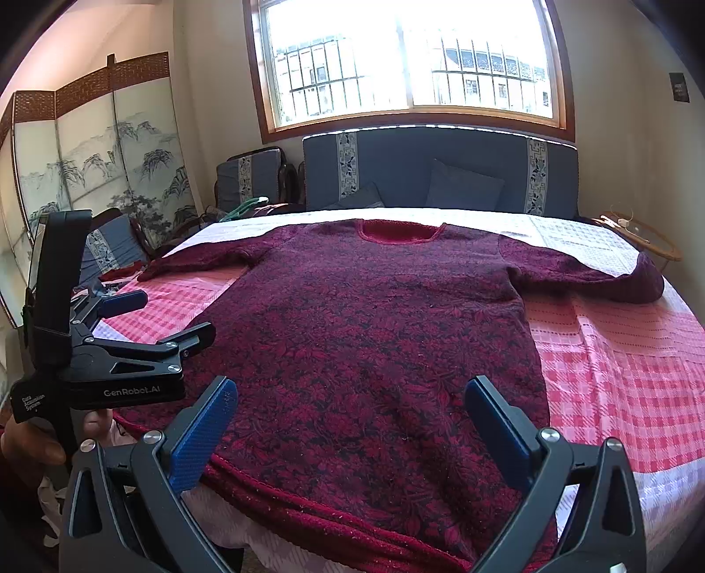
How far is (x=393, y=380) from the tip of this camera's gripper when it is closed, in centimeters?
11.1

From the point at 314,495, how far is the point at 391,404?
98mm

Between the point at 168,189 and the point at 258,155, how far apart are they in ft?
2.730

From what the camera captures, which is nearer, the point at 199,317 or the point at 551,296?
the point at 551,296

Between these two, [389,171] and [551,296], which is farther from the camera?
[389,171]

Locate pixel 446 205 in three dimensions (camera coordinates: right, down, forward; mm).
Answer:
(464, -463, 1212)

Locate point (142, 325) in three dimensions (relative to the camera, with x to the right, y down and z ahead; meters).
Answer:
(-0.377, 0.046, 0.379)

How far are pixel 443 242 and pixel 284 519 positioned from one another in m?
0.464

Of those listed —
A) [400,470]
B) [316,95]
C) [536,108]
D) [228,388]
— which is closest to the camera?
[228,388]

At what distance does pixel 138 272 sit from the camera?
111.5 centimetres

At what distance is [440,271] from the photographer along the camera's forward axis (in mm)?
358

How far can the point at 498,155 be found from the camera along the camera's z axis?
3.517 feet

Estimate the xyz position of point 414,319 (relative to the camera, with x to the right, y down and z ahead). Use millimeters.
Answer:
(70, 22, 295)

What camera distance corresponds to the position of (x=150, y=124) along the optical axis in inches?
50.33

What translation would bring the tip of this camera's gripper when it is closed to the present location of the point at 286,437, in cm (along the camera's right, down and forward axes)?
(-5.2, 7.1, 5.8)

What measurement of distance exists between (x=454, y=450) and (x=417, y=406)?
5.0 cm

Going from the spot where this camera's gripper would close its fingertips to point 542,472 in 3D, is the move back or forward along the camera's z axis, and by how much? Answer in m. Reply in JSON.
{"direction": "back", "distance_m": 0.082}

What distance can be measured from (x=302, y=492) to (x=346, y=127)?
5.680ft

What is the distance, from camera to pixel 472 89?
1.192 metres

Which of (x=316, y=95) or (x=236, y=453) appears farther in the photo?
(x=316, y=95)

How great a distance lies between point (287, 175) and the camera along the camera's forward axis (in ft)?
5.158

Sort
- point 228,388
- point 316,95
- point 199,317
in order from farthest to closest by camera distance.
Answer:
point 316,95 > point 199,317 > point 228,388

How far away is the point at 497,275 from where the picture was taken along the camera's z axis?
31.7 cm

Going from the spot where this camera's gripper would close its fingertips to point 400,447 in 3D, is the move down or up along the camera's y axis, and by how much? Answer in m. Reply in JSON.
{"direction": "down", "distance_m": 0.074}

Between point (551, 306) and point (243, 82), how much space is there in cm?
215.9

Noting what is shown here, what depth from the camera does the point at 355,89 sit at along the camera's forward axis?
1433 millimetres

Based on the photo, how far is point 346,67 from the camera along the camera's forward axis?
1344 mm
